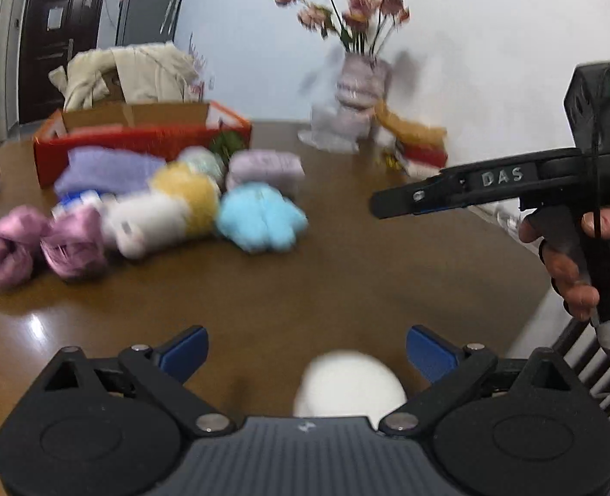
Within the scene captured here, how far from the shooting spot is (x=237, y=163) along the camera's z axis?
0.361 meters

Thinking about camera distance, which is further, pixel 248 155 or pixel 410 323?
pixel 248 155

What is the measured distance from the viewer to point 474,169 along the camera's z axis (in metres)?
0.142

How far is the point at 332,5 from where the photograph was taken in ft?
2.950

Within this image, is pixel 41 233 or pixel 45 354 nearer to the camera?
pixel 45 354

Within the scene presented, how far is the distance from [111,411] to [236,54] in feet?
5.990

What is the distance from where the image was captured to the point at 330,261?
32.2 cm

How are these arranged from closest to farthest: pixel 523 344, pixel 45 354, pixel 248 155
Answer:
pixel 45 354, pixel 523 344, pixel 248 155

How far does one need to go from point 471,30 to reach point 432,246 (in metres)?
0.591

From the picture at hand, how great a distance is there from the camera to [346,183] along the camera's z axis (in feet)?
1.715

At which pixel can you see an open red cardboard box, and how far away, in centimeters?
(137,138), 37.1 centimeters

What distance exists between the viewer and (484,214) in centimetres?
55.8

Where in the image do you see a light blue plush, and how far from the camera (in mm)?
(263,218), 305 mm

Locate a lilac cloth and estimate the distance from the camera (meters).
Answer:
(107, 168), 0.315 meters

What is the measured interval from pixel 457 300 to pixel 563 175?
8.41 inches

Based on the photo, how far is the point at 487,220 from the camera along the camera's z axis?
0.529m

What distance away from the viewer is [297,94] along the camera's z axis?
1.155 metres

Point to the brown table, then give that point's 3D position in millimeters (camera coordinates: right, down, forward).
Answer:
(310, 289), at (5, 36, 279)

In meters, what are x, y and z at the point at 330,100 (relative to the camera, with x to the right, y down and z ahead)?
(0.086, -0.502, 1.019)

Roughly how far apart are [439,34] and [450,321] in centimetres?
74.1

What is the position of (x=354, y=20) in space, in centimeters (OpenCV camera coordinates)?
(11.6, -54.0, 62.1)
